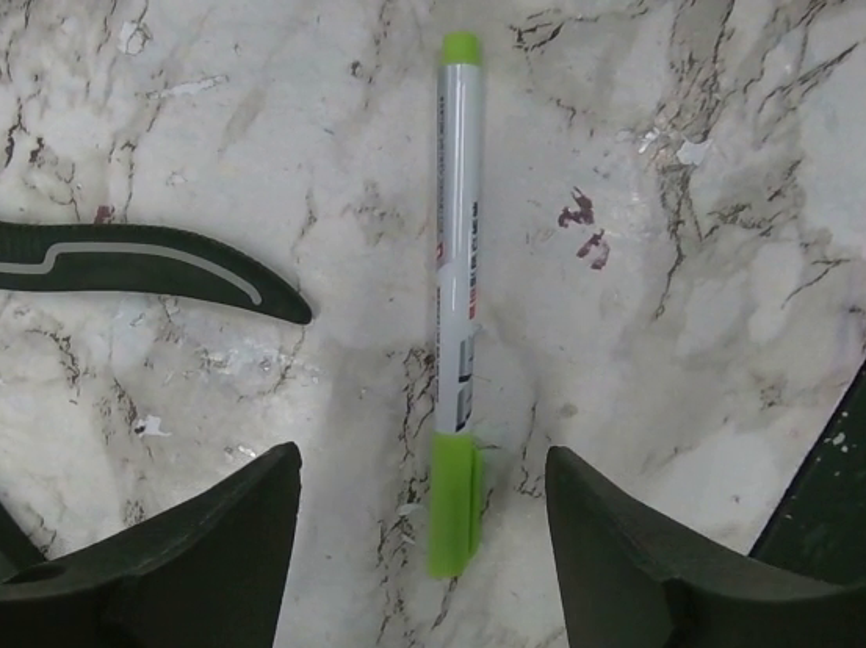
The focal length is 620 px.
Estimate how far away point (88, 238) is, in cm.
15.2
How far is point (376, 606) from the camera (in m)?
0.18
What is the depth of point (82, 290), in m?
0.15
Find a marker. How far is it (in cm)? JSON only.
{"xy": [458, 298], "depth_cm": 16.2}
